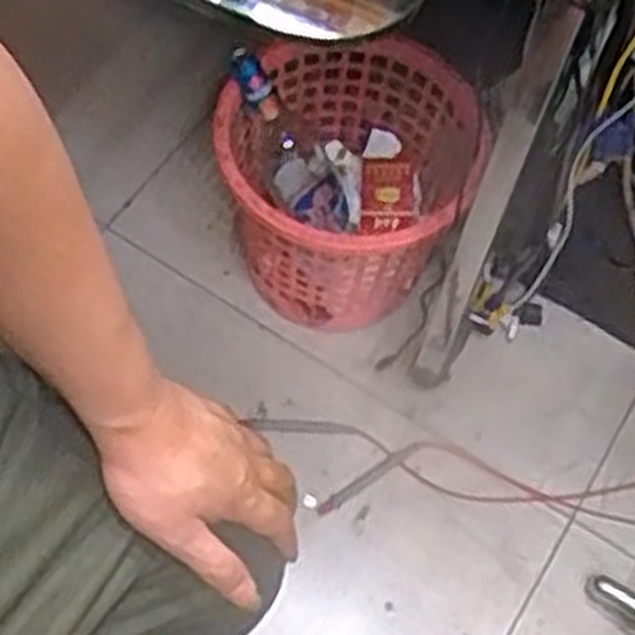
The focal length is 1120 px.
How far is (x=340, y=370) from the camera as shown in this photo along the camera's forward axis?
1.25m

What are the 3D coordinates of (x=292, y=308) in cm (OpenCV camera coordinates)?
(-2.8, -1.1, 127.9)

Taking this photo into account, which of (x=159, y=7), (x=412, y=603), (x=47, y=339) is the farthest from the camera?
(x=159, y=7)

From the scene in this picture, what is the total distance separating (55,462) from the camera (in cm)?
63.3

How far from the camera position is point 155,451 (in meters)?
0.64

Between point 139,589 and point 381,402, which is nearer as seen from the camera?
point 139,589

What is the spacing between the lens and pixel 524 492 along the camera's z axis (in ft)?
3.90

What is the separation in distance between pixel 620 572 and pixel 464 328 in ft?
0.97

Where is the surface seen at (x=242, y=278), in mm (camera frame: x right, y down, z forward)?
(-89, -46, 1319)

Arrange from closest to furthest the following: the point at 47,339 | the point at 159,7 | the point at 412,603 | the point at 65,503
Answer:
the point at 47,339 → the point at 65,503 → the point at 412,603 → the point at 159,7

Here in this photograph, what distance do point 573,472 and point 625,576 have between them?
115 mm

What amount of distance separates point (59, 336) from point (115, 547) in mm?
147

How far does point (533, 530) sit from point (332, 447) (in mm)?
221

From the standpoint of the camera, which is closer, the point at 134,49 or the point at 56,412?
the point at 56,412

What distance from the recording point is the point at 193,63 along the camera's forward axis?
1333mm

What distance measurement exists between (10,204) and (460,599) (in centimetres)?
77.6

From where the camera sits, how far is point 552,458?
120.7 centimetres

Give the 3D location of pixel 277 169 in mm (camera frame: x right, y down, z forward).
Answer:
(-42, -154, 1157)

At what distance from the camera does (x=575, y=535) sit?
3.877 feet

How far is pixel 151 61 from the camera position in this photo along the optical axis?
1360mm

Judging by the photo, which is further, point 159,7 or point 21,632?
point 159,7

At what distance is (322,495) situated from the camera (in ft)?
3.91

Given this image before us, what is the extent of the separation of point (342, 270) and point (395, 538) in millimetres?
283
